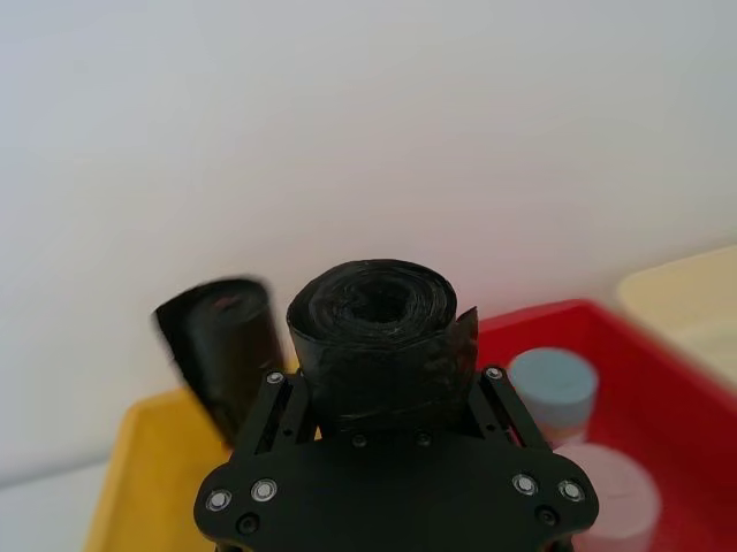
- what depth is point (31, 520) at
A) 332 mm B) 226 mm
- A
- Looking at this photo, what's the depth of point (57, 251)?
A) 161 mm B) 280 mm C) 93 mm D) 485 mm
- B
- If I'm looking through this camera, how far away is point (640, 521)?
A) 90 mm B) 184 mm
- B
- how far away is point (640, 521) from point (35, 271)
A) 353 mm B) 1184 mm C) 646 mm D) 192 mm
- A
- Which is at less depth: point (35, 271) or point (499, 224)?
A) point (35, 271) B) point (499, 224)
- A
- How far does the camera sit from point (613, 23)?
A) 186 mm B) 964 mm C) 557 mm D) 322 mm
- D
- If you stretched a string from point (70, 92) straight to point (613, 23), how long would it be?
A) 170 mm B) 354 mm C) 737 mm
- B
